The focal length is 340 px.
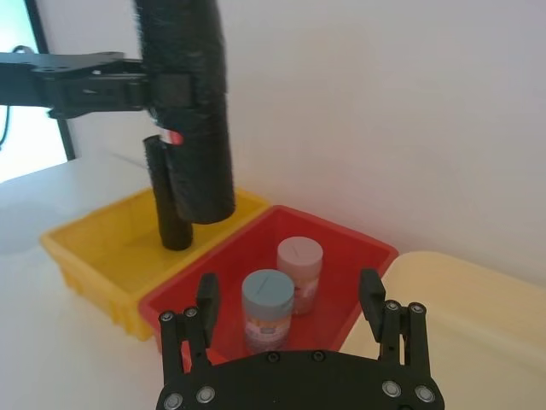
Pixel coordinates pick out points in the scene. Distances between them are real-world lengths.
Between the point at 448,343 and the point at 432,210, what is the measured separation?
0.155 meters

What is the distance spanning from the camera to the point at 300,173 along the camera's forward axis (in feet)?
1.698

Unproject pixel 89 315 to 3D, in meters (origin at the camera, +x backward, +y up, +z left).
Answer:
(-0.377, -0.125, 0.210)

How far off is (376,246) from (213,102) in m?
0.274

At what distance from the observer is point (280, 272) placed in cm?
33.3

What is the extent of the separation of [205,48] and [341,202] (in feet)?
1.100

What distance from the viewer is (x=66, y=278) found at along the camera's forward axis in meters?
0.404

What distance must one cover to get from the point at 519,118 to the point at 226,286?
1.180 feet

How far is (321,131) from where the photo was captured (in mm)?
468

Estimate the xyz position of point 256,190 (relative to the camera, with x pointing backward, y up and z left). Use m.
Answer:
(-0.583, 0.024, 0.031)

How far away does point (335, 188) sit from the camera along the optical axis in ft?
1.612

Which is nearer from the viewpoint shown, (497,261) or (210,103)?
(210,103)

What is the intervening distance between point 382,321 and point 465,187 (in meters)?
0.300

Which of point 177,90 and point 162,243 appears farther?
point 162,243

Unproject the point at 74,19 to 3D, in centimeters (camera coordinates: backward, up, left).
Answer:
(-63.6, 35.6, 38.3)

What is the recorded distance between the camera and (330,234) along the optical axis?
0.439 meters

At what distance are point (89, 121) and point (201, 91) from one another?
0.655 m

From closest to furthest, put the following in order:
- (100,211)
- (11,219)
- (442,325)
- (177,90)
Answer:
1. (177,90)
2. (442,325)
3. (100,211)
4. (11,219)

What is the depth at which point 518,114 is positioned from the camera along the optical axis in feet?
1.061

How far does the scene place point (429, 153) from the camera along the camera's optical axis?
39.1 centimetres

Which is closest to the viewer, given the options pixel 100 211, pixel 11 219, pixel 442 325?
pixel 442 325

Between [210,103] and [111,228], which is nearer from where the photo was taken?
[210,103]

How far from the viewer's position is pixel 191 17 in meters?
0.194
